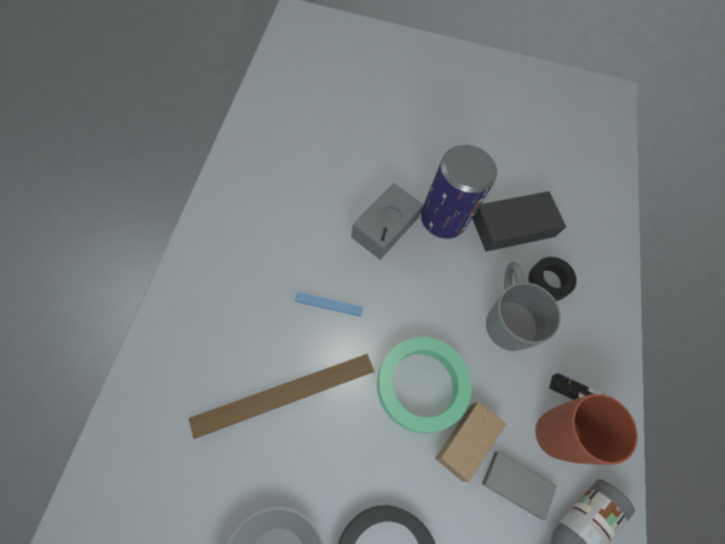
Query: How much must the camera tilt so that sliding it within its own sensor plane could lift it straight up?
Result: About 66°
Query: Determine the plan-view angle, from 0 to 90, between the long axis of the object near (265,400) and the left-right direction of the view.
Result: About 21°
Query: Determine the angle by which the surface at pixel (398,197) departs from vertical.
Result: About 90°
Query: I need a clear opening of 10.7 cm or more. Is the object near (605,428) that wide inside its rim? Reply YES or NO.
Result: NO
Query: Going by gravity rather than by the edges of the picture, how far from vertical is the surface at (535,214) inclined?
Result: About 90°
